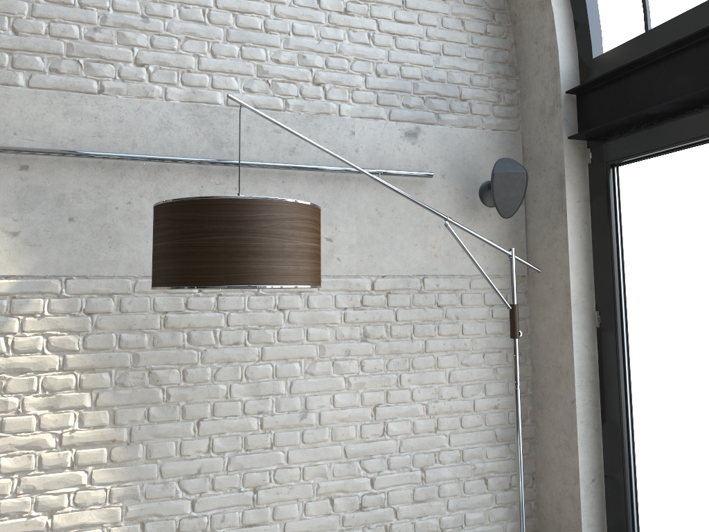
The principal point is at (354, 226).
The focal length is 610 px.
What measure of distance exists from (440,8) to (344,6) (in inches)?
21.7

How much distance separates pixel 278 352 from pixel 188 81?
1.30 metres

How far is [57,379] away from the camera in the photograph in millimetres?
2485

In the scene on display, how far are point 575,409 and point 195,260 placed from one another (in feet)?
6.69

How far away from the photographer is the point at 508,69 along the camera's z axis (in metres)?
3.39

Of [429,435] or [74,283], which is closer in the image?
[74,283]

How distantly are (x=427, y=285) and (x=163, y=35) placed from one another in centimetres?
172

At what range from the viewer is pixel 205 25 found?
9.33ft

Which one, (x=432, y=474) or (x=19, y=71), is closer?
(x=19, y=71)

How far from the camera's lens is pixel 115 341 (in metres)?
2.58

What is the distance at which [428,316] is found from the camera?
10.1 feet

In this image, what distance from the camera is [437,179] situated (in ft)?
10.4

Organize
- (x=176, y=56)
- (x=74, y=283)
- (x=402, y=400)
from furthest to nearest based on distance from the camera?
1. (x=402, y=400)
2. (x=176, y=56)
3. (x=74, y=283)

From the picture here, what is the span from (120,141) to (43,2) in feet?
2.19

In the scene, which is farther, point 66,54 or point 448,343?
point 448,343

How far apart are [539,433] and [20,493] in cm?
239

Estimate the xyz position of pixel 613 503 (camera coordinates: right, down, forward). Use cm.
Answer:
(121, 129, 285)

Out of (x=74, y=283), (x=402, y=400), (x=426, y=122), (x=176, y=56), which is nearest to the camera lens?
(x=74, y=283)

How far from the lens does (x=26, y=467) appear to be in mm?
2416

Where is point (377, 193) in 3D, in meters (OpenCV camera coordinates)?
(0.11, -0.16, 3.05)

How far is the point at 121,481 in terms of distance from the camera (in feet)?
8.29

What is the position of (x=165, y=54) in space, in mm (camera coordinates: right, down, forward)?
(-853, -776, 2770)

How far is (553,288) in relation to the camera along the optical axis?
10.2ft
